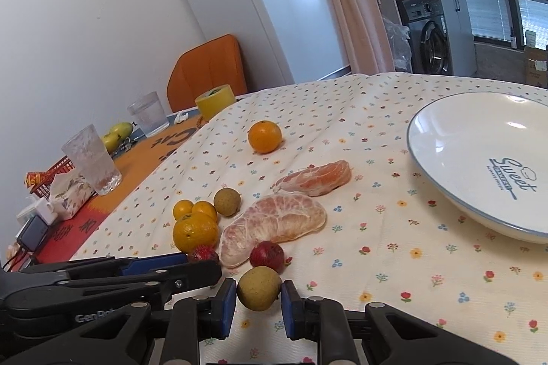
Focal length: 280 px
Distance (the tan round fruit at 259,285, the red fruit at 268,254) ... 0.056 metres.
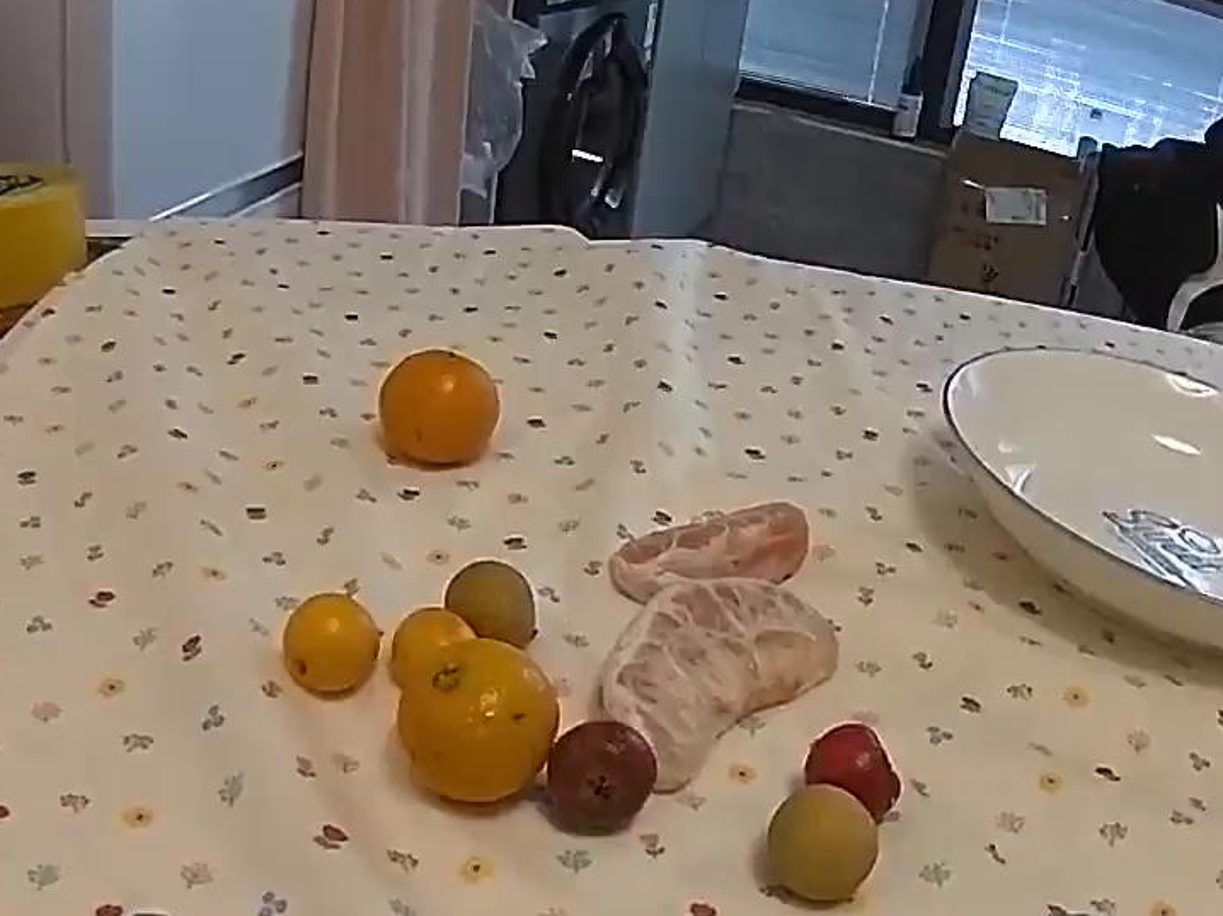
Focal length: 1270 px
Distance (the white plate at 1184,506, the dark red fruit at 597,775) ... 0.315 metres.
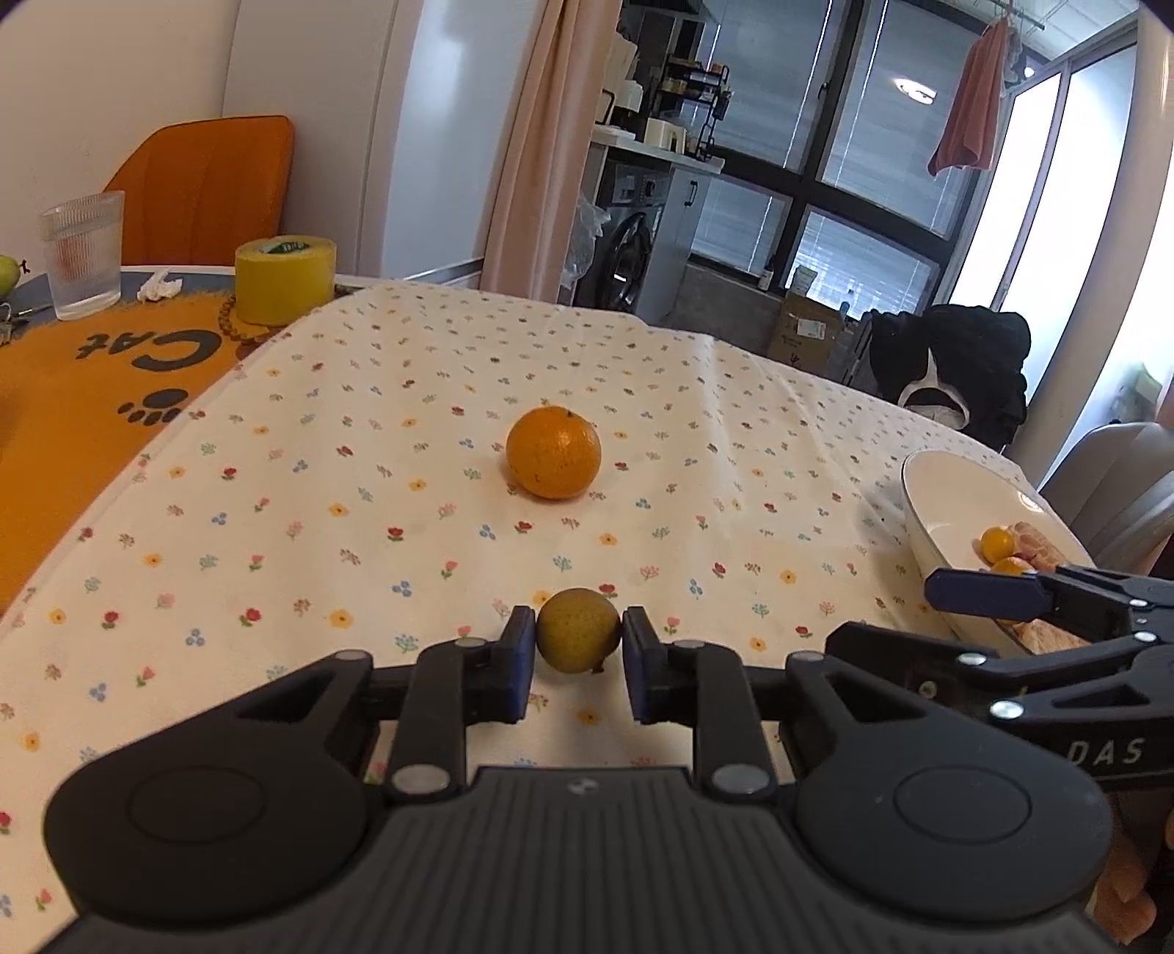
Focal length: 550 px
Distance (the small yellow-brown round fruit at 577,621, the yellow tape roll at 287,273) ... 0.322 metres.
